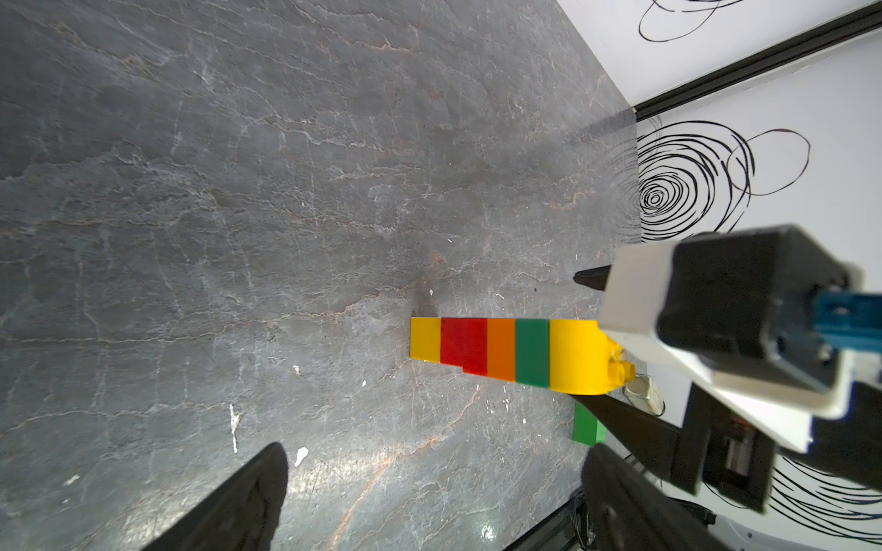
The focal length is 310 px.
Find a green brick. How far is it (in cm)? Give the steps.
Position in the image: (531, 329)
Endpoints: (515, 353), (549, 353)
Span in the image = 549 − 515 = 34 px
Actual span ≈ 1.7 cm
Depth = focal length × actual span / span in the image = 310 × 1.7 / 34 = 15.5 cm
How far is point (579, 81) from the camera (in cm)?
52.8
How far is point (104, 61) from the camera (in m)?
0.15
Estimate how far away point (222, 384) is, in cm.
16.9
